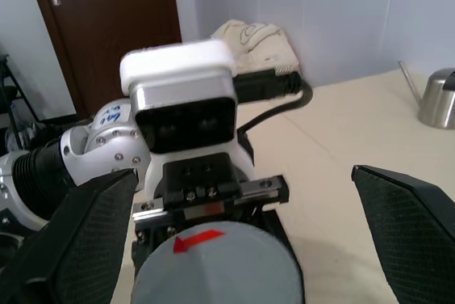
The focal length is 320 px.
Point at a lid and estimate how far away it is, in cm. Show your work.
Position in the image: (220, 284)
Edges: (135, 283), (299, 283)
Apparent span = 299 - 135 = 164 px
Actual span ≈ 4.6 cm
Depth = focal length · actual span / apparent span = 320 · 4.6 / 164 = 9.0 cm
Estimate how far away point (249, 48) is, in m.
1.27
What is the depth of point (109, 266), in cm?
7.9
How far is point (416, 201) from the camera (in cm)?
7.2
